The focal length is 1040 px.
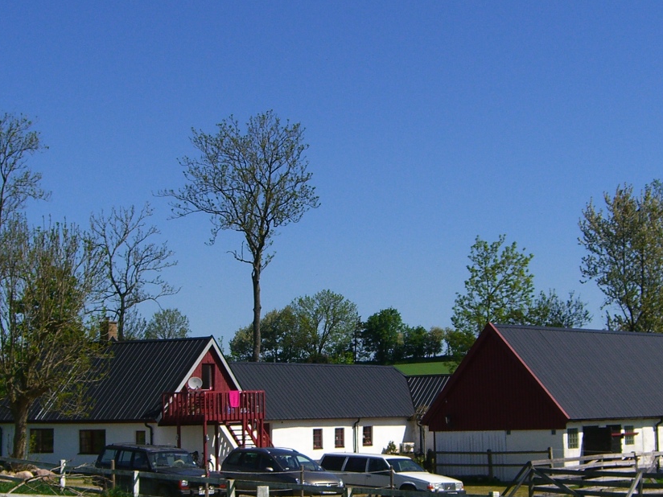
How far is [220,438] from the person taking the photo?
138 ft

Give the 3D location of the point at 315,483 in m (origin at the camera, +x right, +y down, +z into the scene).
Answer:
(-0.42, 6.24, 27.26)

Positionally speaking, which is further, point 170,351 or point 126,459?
point 170,351

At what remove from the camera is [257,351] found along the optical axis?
49.5m

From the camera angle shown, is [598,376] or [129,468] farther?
[598,376]

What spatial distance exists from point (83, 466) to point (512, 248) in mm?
38897

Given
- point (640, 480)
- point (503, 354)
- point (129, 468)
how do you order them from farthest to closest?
point (503, 354) > point (129, 468) > point (640, 480)

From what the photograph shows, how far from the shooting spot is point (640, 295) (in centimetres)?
6287

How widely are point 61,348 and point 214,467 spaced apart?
796 centimetres

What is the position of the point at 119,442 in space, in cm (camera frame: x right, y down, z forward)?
(-864, 793, 4212)

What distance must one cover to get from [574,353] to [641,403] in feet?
11.2

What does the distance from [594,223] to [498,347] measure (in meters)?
25.5

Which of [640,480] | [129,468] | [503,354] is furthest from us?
[503,354]

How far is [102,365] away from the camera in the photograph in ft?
144

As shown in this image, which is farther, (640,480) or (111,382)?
(111,382)

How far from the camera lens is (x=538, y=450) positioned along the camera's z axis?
38.6m

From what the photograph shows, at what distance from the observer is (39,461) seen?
132 ft

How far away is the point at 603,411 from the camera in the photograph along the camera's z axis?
1570 inches

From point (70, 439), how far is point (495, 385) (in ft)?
57.5

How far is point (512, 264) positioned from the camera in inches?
2540

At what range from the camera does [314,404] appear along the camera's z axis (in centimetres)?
5022

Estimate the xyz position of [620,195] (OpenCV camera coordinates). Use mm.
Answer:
(17807, -3256, 64311)

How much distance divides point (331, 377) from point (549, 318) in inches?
984
